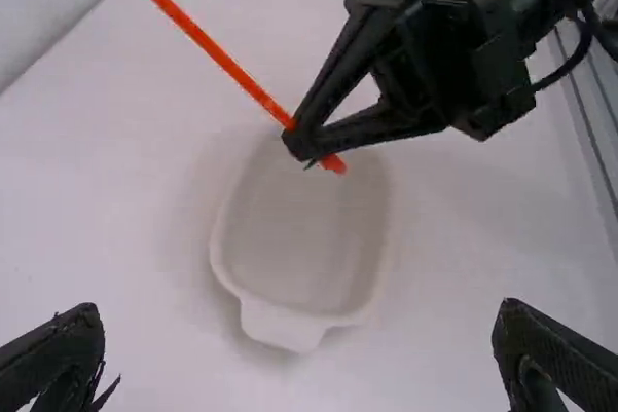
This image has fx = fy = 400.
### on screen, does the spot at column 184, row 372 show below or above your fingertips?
below

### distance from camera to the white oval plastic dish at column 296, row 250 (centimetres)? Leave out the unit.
36.0

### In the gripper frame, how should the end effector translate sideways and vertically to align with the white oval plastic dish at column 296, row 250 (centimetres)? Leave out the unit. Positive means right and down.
(-0.1, 14.4)

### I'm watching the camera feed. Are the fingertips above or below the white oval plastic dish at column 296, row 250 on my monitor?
below

